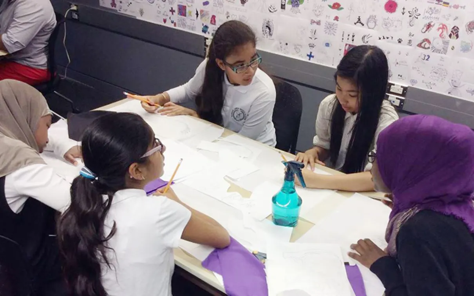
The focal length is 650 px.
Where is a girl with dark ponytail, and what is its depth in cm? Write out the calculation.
Position in the image: (125, 215)
Edge pixels: (120, 113), (130, 293)
Size in the image = sqrt((130 - 120)**2 + (293 - 113)**2) = 180 px
Real size ~ 52.8 cm
Distance = focal length * real size / size in the image = 650 * 52.8 / 180 = 190.7 cm
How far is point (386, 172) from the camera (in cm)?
194.7
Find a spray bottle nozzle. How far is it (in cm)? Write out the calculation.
Position in the image: (294, 171)
Edge pixels: (288, 161), (304, 187)
Size in the image = sqrt((304 - 288)**2 + (187 - 161)**2) = 31 px
Real size ~ 9.6 cm
Distance = focal length * real size / size in the image = 650 * 9.6 / 31 = 201.3 cm
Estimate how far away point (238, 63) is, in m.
2.665
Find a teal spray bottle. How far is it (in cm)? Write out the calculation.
Position in the image: (288, 197)
Edge pixels: (283, 225), (295, 161)
Size in the image = sqrt((295 - 283)**2 + (225 - 161)**2) = 65 px
Real size ~ 20.9 cm
Distance = focal length * real size / size in the image = 650 * 20.9 / 65 = 209.0 cm
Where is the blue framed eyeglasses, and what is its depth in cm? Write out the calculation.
Position in the image: (245, 66)
Edge pixels: (230, 68), (261, 61)
Size in the image = sqrt((261 - 230)**2 + (68 - 61)**2) = 32 px
Real size ~ 13.0 cm
Distance = focal length * real size / size in the image = 650 * 13.0 / 32 = 264.1 cm
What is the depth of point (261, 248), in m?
2.007
